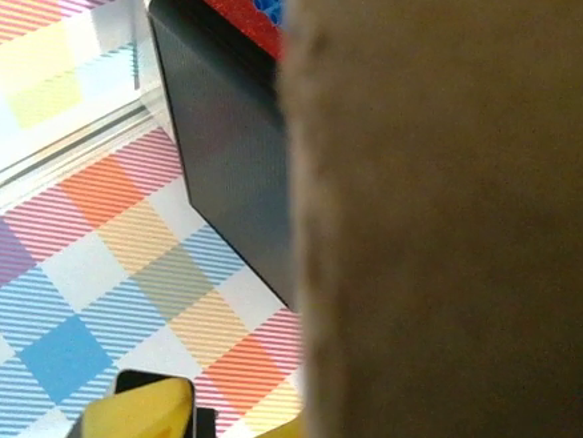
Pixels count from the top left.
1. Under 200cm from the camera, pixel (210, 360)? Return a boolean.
true
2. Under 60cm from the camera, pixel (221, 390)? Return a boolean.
false
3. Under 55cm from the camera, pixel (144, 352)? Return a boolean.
false
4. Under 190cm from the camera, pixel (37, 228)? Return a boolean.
true
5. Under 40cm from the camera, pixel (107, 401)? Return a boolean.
true
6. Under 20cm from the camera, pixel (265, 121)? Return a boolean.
false
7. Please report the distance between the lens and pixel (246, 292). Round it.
roughly 81cm
